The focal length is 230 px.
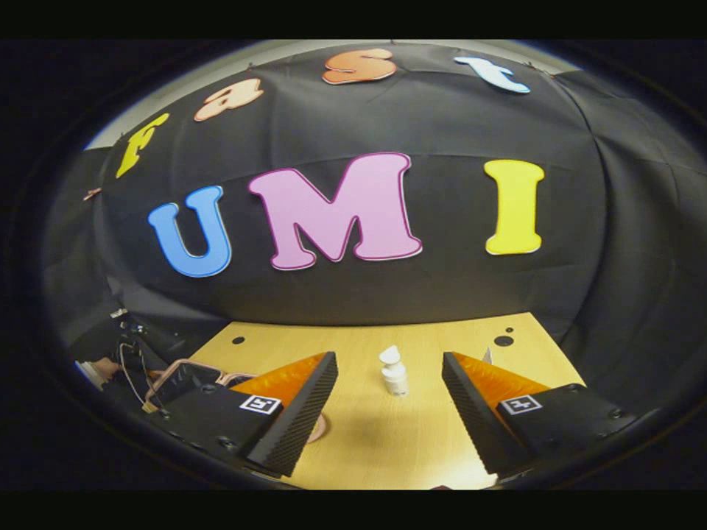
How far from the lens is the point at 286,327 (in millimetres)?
721

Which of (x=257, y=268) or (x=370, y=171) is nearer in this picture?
(x=370, y=171)

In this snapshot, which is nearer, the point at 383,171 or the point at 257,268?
the point at 383,171

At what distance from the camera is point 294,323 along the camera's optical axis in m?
0.70

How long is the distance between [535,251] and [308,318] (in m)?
0.71

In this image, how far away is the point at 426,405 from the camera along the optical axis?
0.33 metres

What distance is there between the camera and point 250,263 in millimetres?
596

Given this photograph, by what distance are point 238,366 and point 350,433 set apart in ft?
1.49

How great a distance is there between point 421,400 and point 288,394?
0.38m

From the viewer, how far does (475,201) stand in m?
0.42

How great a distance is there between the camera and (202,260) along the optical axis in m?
0.61

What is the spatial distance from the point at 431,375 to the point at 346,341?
268 millimetres

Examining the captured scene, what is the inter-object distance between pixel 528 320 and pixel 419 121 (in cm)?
70.4

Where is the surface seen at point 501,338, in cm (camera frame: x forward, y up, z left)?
(47.9, -22.4, -40.2)

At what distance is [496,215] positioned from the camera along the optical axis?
0.43m

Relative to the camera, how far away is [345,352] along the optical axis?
55.4cm

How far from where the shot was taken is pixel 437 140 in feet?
1.22

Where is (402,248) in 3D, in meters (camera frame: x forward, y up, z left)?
(0.510, 0.044, -0.112)

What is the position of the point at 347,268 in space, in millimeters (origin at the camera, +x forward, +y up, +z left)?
(559, -9, 14)

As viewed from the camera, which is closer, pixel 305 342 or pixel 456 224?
pixel 456 224

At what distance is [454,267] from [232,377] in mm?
636
